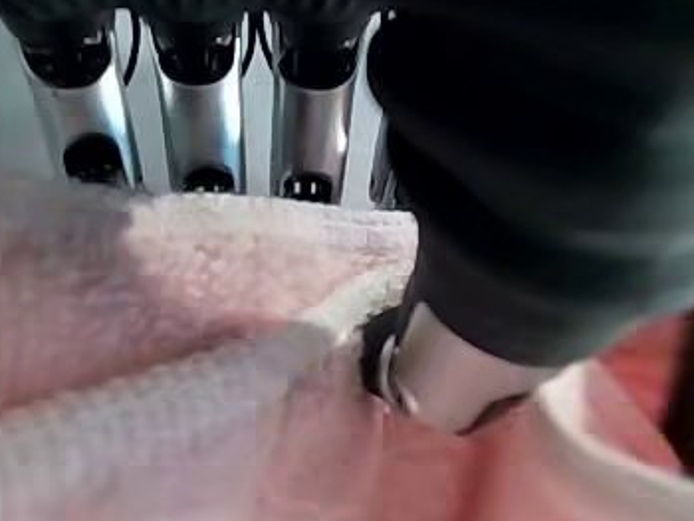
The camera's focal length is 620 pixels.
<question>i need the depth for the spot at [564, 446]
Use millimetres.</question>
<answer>133</answer>
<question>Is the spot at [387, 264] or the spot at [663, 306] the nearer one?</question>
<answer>spot at [663, 306]</answer>
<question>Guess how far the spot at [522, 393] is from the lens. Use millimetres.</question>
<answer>117</answer>
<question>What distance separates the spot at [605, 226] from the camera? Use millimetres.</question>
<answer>74</answer>
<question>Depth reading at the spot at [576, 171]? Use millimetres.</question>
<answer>68</answer>
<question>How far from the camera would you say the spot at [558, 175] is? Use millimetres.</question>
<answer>70</answer>
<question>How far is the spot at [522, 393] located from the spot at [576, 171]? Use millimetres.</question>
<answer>60</answer>
